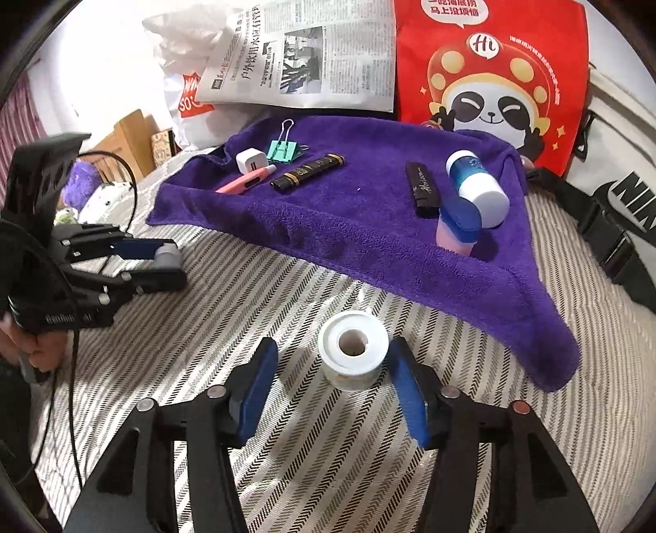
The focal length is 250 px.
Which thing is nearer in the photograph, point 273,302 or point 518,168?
point 273,302

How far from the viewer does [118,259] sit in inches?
8.01

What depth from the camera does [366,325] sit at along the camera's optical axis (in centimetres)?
10.1

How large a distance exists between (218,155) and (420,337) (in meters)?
0.296

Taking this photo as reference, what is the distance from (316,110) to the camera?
28.4 centimetres

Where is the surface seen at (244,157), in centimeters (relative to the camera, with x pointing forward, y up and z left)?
(23.2, 12.9, 9.5)

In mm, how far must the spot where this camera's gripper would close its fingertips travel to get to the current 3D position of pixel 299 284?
47

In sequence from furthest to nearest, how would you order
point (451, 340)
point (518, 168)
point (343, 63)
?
point (343, 63), point (518, 168), point (451, 340)

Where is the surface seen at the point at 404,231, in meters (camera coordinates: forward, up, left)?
(0.171, 0.034, -0.050)

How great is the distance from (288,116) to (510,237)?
0.323 metres

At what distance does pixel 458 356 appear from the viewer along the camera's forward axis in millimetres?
113

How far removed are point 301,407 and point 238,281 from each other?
94 millimetres

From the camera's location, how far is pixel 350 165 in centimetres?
24.2

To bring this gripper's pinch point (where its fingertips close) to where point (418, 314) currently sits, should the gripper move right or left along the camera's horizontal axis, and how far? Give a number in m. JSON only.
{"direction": "right", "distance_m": 0.046}

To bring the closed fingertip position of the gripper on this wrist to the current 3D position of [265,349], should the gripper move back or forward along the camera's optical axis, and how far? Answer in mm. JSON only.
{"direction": "back", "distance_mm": 28}

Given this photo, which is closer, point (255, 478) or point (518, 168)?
point (255, 478)

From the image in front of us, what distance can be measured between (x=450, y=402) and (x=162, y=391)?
5.86 inches

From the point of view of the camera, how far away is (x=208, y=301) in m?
0.155

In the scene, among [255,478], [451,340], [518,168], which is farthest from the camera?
[518,168]

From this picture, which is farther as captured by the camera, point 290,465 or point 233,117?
point 233,117

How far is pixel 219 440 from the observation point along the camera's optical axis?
5.4cm

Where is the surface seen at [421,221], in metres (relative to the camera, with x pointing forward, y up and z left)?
(0.176, 0.043, -0.066)

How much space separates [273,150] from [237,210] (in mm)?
149

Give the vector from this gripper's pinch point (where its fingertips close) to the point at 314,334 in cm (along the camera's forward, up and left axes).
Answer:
(0.4, 0.7, 1.1)

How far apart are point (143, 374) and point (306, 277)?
0.129 meters

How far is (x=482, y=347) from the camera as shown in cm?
11.4

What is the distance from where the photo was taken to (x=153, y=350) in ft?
0.431
